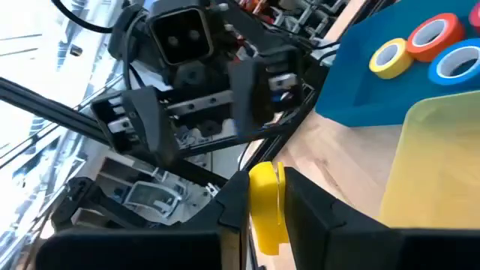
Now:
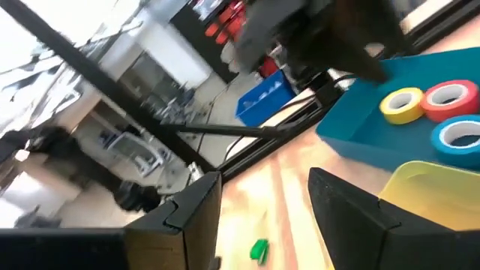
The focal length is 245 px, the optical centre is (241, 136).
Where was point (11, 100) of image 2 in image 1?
[23, 187]
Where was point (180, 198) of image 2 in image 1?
on the gripper
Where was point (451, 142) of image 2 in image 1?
[451, 73]
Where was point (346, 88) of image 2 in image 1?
[330, 63]
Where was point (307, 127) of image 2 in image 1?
[307, 113]
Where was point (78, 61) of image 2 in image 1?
[72, 120]
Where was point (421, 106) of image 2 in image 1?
[408, 51]
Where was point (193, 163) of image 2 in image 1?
[209, 183]
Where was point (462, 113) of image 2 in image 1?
[451, 43]
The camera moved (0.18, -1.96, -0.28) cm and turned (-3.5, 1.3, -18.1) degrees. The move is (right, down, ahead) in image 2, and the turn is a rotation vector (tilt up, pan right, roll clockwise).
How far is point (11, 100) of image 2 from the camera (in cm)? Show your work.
In image 1: (23, 187)
Lens distortion: small
Corrected for the turn = (23, 187) rotated by (3.5, -1.3, 18.1) degrees = (11, 101)
Disparity in y = 101 - 100 = 1 px, too small to triangulate
Depth by eye ≈ 388.2 cm
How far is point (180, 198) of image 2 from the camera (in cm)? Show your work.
In image 1: it moves with the camera, so can't triangulate
Depth by eye ≈ 7.5 cm
